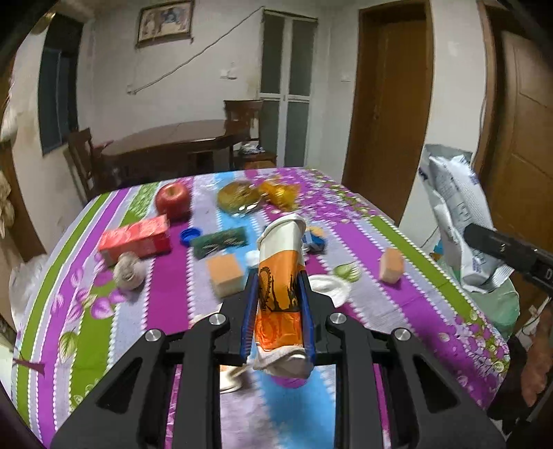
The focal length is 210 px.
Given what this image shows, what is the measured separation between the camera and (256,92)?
6.404ft

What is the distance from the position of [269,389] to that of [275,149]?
2.58m

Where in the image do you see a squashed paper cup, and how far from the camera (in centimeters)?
(281, 276), 10.1 centimeters

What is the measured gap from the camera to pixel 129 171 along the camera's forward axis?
105.1 centimetres

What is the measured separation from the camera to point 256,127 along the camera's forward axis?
7.030 feet

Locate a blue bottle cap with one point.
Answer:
[189,236]

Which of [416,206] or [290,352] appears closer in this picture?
[290,352]

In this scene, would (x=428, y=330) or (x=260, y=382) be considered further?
(x=428, y=330)

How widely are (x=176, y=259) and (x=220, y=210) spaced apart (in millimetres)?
159

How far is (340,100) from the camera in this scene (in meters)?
1.95

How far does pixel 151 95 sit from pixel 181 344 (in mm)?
2410

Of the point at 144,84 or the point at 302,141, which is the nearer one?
the point at 144,84

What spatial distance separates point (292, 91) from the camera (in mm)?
2105

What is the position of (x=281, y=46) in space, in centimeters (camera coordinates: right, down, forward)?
(3.7, -205.8, 173.3)

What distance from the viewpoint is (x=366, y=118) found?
6.028 ft

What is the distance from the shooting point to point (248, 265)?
0.30 metres

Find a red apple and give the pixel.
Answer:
[172,200]

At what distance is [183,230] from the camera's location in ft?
1.14

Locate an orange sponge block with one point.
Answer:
[226,274]

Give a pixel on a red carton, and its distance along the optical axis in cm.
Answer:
[137, 238], 28.1 cm

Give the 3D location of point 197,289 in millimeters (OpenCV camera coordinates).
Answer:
(-107, 81, 259)

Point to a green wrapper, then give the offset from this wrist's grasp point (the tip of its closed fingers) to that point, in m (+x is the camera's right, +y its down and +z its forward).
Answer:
(219,240), offset (-0.092, -0.016, 0.193)

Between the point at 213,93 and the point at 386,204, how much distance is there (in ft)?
6.92
